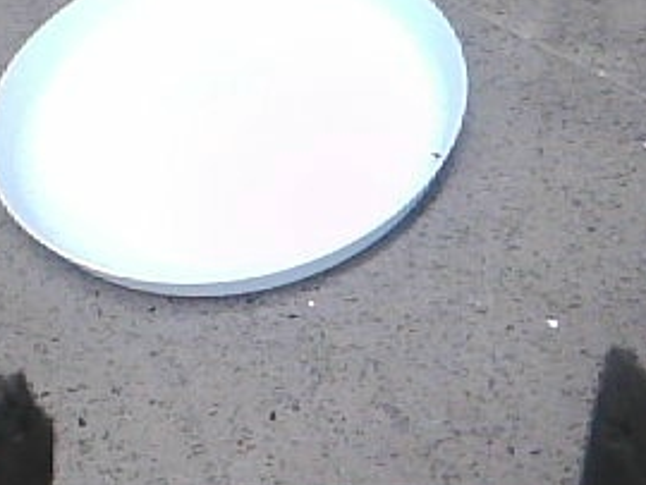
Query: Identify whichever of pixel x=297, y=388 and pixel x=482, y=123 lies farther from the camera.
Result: pixel x=482, y=123
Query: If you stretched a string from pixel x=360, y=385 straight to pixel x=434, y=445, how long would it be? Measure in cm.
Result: 3.2 cm
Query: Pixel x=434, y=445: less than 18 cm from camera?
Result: no
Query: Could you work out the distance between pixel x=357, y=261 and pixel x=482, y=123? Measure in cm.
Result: 7.9 cm
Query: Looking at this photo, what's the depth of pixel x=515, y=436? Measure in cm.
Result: 35.6 cm
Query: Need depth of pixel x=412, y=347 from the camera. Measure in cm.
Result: 38.0 cm
